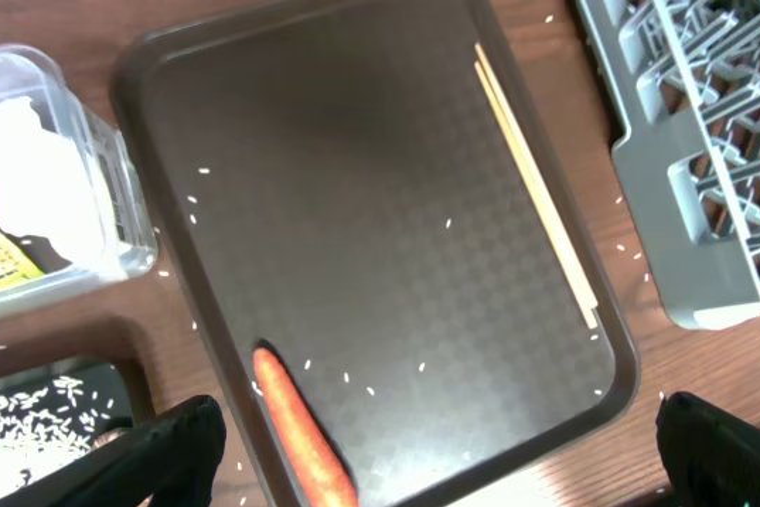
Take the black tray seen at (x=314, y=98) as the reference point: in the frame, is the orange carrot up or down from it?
down

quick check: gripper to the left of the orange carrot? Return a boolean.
false

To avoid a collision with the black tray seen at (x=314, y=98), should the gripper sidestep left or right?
right

